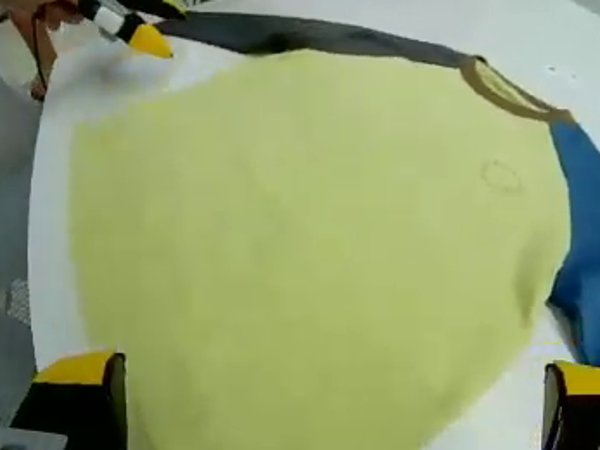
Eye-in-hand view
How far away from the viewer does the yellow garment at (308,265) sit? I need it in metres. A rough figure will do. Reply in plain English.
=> The z-distance from the camera to the yellow garment at (308,265) is 0.21 m.
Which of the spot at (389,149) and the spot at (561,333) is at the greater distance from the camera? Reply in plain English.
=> Comparing how far the spot at (389,149) and the spot at (561,333) are from the camera, the farther is the spot at (389,149).
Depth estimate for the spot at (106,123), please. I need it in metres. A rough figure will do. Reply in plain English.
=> The range from the camera to the spot at (106,123) is 0.32 m.
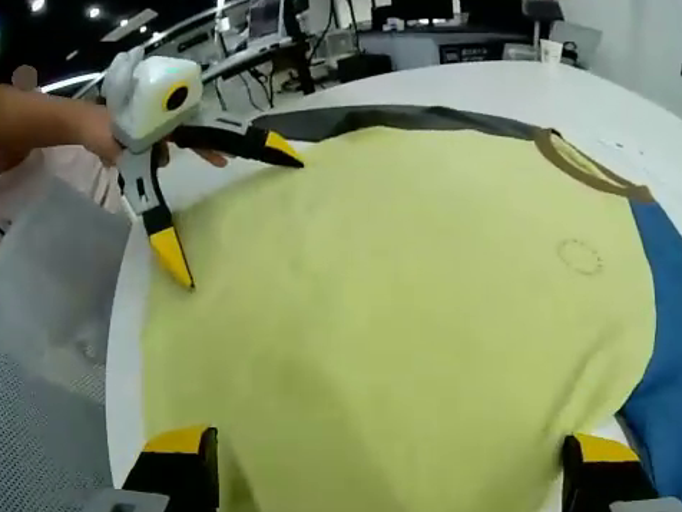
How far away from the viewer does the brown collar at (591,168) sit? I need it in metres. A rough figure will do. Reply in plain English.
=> The z-distance from the camera to the brown collar at (591,168) is 0.21 m.
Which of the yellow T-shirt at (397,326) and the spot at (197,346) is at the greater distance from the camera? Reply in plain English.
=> Comparing how far the yellow T-shirt at (397,326) and the spot at (197,346) are from the camera, the farther is the spot at (197,346).
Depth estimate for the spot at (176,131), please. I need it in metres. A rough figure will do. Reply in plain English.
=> The range from the camera to the spot at (176,131) is 0.24 m.
